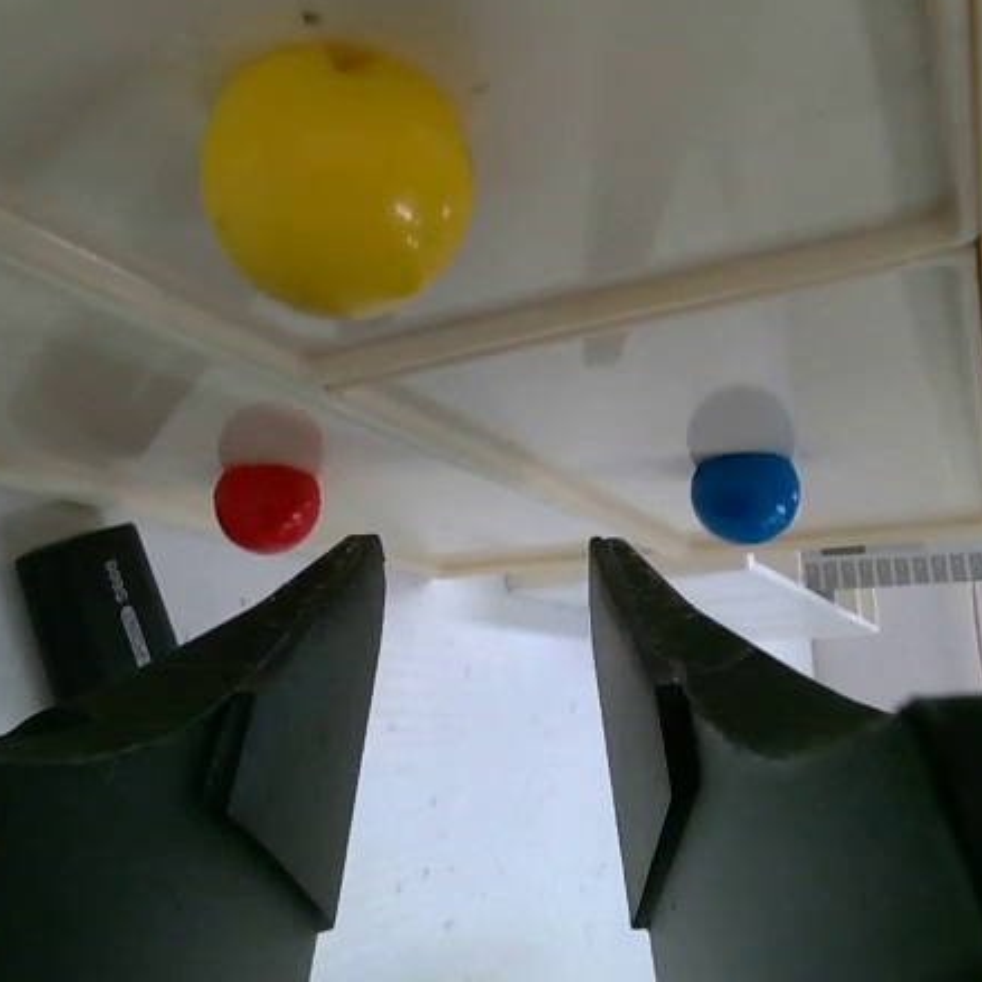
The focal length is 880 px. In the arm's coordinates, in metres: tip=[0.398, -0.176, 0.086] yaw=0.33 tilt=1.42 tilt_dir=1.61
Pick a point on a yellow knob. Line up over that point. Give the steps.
Yellow knob: at (336, 171)
Where the gripper would land: (161, 598)
Gap right in the picture: about -0.089 m (as if seen from straight overhead; perspective puts the point's pixel right of the landing spot)
Gap up in the picture: about 0.002 m
Picture right, in the arm's axes = (cos(yaw), sin(yaw)) = (cos(0.33), sin(0.33)) = (0.946, 0.324)
Picture up, in the arm's axes = (-sin(yaw), cos(yaw)) = (-0.324, 0.946)
Move = gap right * picture right + gap up * picture up = -0.089 * (0.946, 0.324) + 0.002 * (-0.324, 0.946) = (-0.085, -0.027) m
Goal = tip + move = (0.398, -0.176) + (-0.085, -0.027) = (0.313, -0.203) m
Distance to move = sqrt((-0.085)^2 + (-0.027)^2) = 0.089 m
Lined up before the move (within 0.02 m)? 0.089 >= 0.02, so no
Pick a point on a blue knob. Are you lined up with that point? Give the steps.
Blue knob: at (743, 491)
Where the gripper would land: (161, 598)
Gap right in the picture: about 0.021 m
Gap up in the picture: about 0.011 m
Picture right, in the arm's axes = (cos(yaw), sin(yaw)) = (cos(0.33), sin(0.33)) = (0.946, 0.324)
Picture up, in the arm's axes = (-sin(yaw), cos(yaw)) = (-0.324, 0.946)
Move = gap right * picture right + gap up * picture up = 0.021 * (0.946, 0.324) + 0.011 * (-0.324, 0.946) = (0.016, 0.017) m
Goal = tip + move = (0.398, -0.176) + (0.016, 0.017) = (0.414, -0.159) m
Distance to move = sqrt(0.016^2 + 0.017^2) = 0.023 m
Lined up (within 0.02 m)? 0.023 >= 0.02, so no
